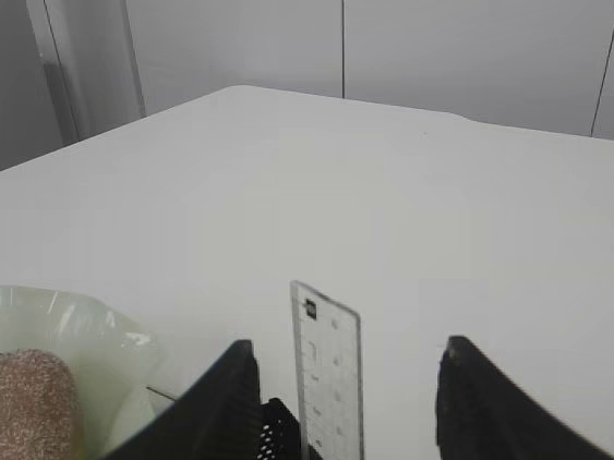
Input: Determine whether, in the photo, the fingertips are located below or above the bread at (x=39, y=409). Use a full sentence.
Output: In the photo, the fingertips are above the bread at (x=39, y=409).
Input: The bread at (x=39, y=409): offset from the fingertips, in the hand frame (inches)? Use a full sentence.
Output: Relative to the gripper's fingertips, the bread at (x=39, y=409) is positioned 5.1 inches to the left, 3.5 inches down and 3.4 inches forward.
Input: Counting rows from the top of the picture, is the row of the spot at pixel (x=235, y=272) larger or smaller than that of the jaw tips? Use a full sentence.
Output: The row number is smaller for the spot at pixel (x=235, y=272).
